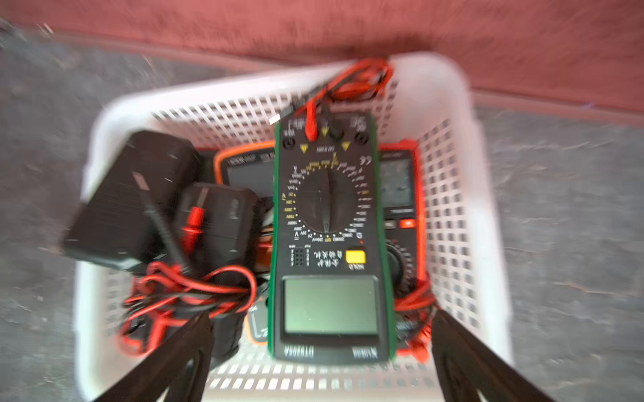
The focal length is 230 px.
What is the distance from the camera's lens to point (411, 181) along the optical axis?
19.0cm

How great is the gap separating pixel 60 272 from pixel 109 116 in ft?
0.85

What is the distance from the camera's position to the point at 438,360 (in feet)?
0.30

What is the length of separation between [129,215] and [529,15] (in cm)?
38.5

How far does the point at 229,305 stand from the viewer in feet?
0.49

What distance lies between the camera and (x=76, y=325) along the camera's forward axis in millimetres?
197

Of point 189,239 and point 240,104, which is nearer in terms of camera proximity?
point 189,239

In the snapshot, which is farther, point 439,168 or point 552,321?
point 552,321

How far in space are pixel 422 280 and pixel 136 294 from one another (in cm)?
22.7

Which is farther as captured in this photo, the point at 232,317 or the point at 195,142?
the point at 195,142

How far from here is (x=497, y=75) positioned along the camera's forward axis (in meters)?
0.28

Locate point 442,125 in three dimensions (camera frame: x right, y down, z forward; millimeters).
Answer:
(111, -59, 201)

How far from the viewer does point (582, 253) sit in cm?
25.3

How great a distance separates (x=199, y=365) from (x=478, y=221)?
195mm

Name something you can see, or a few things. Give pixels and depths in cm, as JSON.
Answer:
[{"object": "basket", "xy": [453, 83], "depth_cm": 18.7}]

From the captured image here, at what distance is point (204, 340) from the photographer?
0.09 metres

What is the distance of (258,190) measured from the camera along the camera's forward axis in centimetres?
20.4

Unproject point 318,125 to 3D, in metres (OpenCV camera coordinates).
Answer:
(0.001, -0.050, 0.171)
